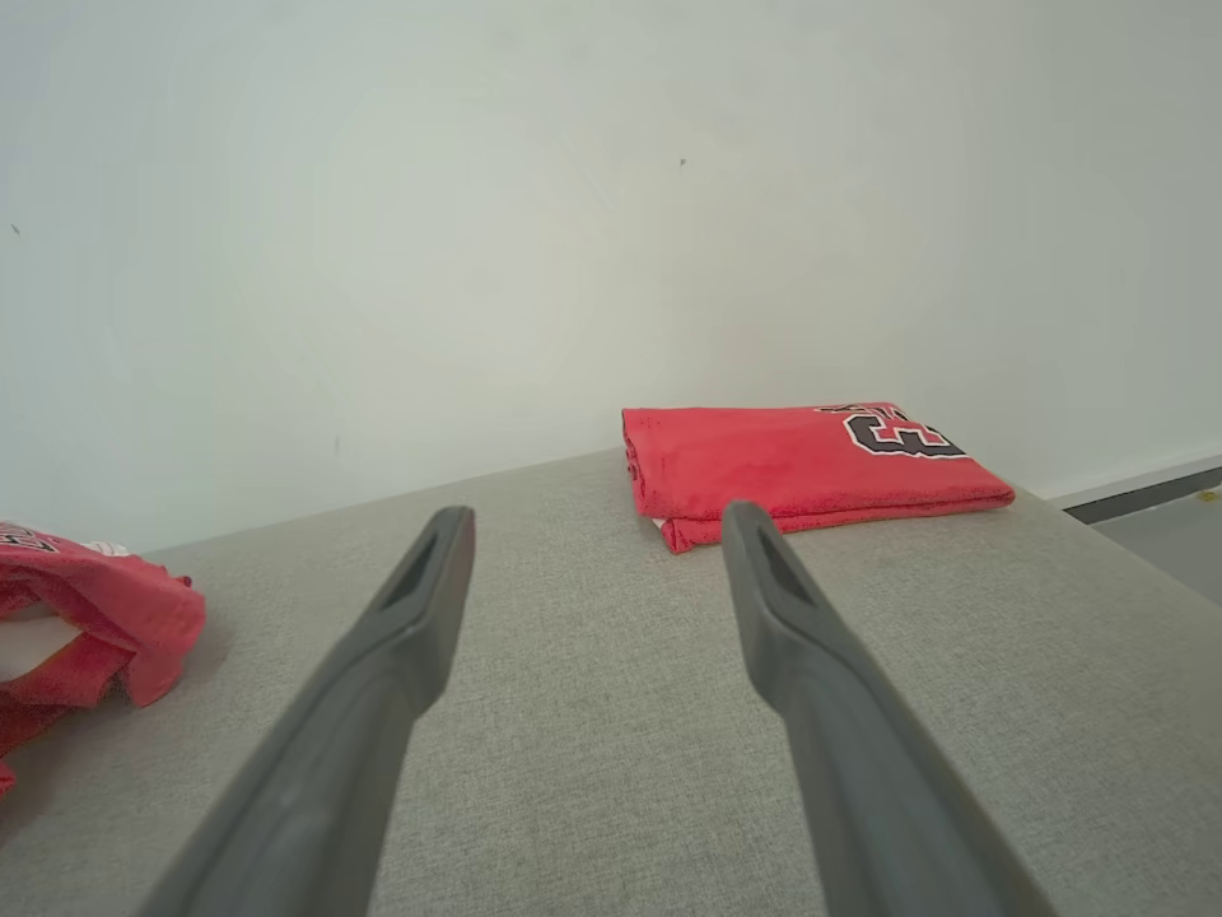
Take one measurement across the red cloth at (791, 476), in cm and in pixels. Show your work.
Physical size ~ 21.3 cm
Edge pixels: (633, 481), (987, 471)
Size in pixels = sqrt((987 - 633)**2 + (481 - 471)**2) = 354 px
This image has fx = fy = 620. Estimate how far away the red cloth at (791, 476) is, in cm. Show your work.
Distance = focal length * physical size / size in pixels = 620 * 21.3 / 354 = 37.3 cm
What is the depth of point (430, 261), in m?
0.554
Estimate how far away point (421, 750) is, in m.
0.250
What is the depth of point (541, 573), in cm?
34.3
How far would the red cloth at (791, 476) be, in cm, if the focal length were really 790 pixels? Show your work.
Distance = focal length * physical size / size in pixels = 790 * 21.3 / 354 = 47.5 cm
